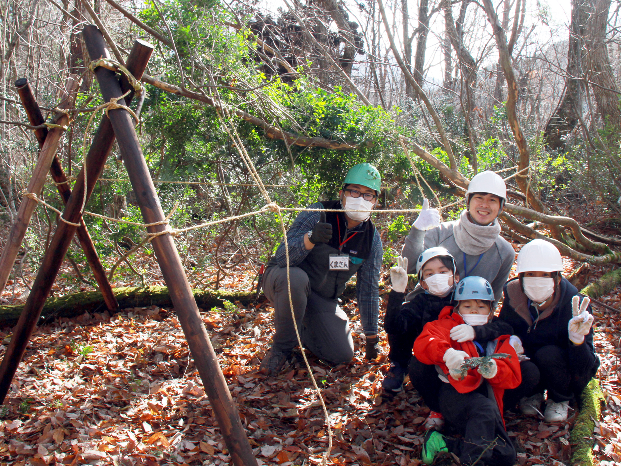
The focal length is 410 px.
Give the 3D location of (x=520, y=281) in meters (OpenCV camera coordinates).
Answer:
(1.33, 0.31, 2.58)

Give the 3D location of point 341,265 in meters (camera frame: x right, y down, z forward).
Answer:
(0.24, 0.25, 3.22)

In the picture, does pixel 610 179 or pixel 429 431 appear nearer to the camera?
pixel 429 431

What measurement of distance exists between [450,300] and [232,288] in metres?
3.13

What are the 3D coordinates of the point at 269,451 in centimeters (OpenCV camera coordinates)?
(-23, 124, 231)

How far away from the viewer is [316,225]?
2.93 m

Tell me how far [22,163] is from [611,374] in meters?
6.61

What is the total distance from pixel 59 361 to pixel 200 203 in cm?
238

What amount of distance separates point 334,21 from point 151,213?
6.48 m

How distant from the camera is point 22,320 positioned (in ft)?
8.62

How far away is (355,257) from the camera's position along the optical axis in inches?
129

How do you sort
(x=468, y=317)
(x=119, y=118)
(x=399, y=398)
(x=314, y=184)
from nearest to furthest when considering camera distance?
(x=119, y=118) → (x=468, y=317) → (x=399, y=398) → (x=314, y=184)

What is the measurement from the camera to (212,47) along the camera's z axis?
350 centimetres

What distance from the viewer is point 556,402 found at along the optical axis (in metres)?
2.53

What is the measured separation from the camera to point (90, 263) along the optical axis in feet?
11.7

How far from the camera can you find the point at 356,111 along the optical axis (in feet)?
12.8

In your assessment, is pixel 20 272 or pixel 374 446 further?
pixel 20 272

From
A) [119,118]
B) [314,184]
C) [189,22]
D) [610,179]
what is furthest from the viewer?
[610,179]

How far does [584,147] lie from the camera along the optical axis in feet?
22.4

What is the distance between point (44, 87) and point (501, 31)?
569 centimetres

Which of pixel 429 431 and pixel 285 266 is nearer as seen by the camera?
pixel 429 431

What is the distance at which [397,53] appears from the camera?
15.8 feet

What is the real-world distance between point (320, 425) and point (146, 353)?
5.53 ft
